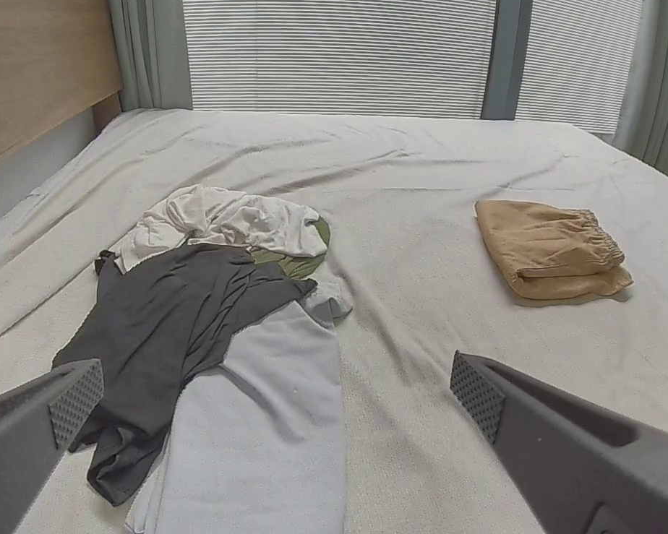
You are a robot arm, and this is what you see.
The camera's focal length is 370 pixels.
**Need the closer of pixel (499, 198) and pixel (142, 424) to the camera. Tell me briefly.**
It's pixel (142, 424).

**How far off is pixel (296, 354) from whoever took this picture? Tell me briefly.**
Estimated at 16.8 inches.

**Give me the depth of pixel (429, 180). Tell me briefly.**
About 34.2 inches.

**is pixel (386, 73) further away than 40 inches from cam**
Yes

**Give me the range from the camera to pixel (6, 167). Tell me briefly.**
It's roughly 23.4 inches from the lens.

